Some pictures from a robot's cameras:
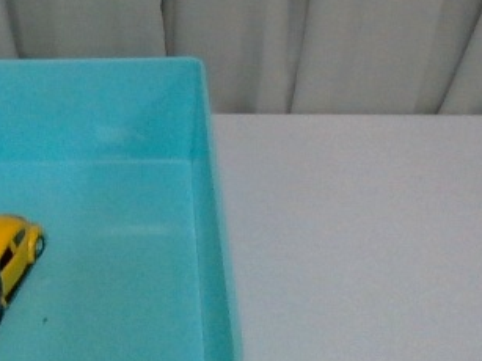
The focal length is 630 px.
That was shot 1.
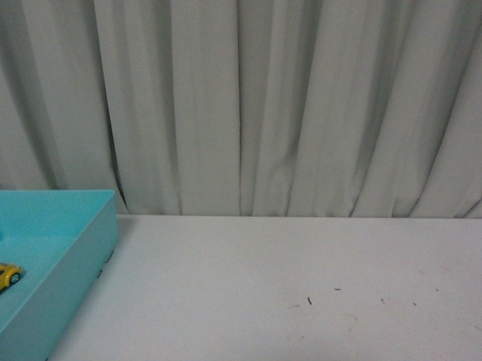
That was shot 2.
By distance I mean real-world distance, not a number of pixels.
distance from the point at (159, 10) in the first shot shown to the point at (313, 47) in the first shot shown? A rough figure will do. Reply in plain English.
The real-world distance between the point at (159, 10) in the first shot shown and the point at (313, 47) in the first shot shown is approximately 0.15m.
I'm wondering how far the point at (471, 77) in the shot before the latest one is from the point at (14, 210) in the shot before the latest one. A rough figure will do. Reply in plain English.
The real-world distance between the point at (14, 210) in the shot before the latest one and the point at (471, 77) in the shot before the latest one is approximately 0.44m.
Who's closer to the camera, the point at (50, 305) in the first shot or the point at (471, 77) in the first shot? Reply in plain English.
When the point at (50, 305) in the first shot and the point at (471, 77) in the first shot are compared by distance to the camera, the closer is the point at (50, 305) in the first shot.
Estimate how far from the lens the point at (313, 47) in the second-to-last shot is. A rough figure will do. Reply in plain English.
The distance from the camera to the point at (313, 47) in the second-to-last shot is 0.57m.
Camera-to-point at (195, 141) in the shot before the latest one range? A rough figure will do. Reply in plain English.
The image puts the point at (195, 141) in the shot before the latest one at a depth of 0.53m.
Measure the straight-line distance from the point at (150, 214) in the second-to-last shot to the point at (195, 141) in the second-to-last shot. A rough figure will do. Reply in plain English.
The distance from the point at (150, 214) in the second-to-last shot to the point at (195, 141) in the second-to-last shot is 0.07m.
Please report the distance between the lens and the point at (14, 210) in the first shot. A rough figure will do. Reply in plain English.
The point at (14, 210) in the first shot appears at a camera distance of 0.50m.
